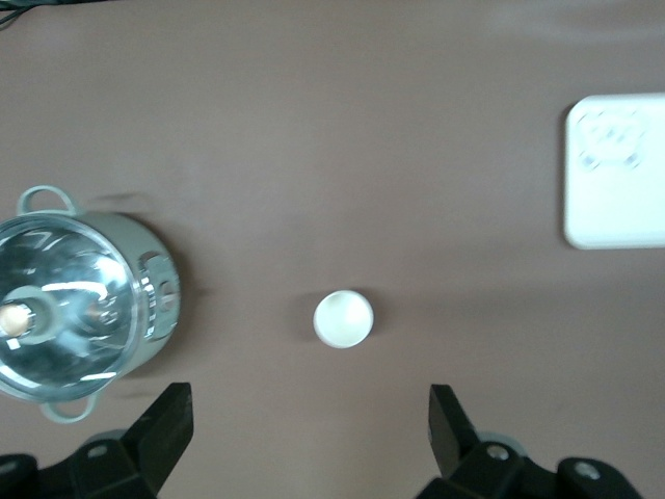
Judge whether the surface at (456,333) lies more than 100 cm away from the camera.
No
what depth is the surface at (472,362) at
Depth: 63.4 cm.
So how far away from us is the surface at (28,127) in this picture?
Around 62.1 cm.
